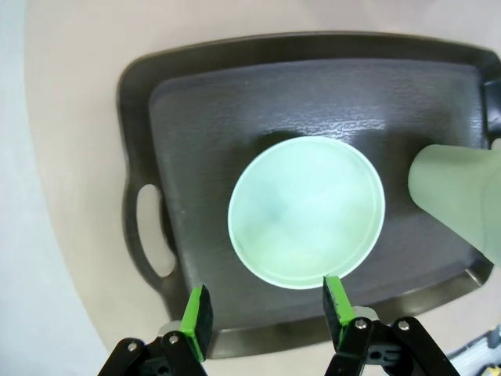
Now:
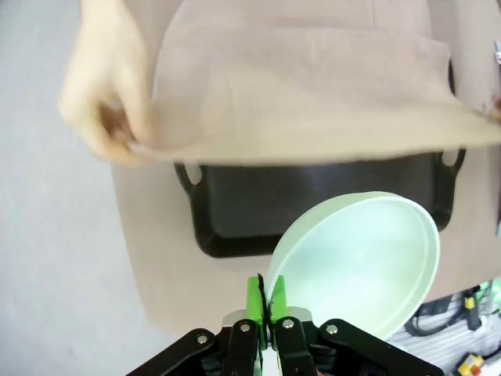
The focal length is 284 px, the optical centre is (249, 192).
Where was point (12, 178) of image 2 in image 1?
out of view
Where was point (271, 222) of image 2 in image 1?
[276, 309]
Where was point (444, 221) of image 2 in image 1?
[485, 274]
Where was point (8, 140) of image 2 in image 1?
out of view
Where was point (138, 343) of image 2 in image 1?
hidden
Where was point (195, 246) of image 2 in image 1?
hidden
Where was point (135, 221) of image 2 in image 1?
[102, 310]
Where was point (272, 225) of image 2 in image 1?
[277, 312]
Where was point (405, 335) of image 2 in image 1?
hidden
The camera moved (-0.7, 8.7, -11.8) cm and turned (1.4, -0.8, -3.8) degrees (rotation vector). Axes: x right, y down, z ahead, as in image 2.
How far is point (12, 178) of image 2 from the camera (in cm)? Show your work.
Same point in image 1: out of view, so can't triangulate
Depth: about 119.1 cm
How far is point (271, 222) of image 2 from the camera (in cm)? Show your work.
Same point in image 1: (276, 309)
Lens distortion: too large to triangulate
Depth: about 38.9 cm
